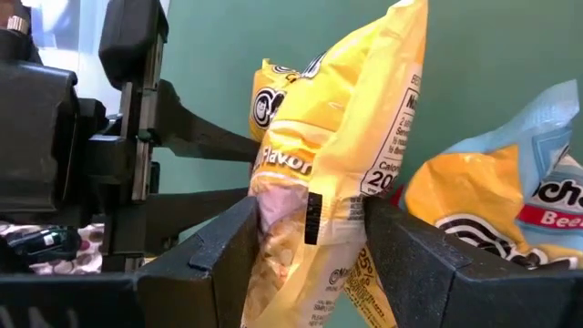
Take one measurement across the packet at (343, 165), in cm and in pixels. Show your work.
Real span: about 4.6 cm
Endpoints: (263, 140), (391, 181)
Span in the image = sqrt((391 - 263)^2 + (181 - 140)^2) = 134 px
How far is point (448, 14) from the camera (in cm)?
12.1
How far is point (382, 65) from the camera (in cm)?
8.8
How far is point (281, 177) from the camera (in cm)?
9.8
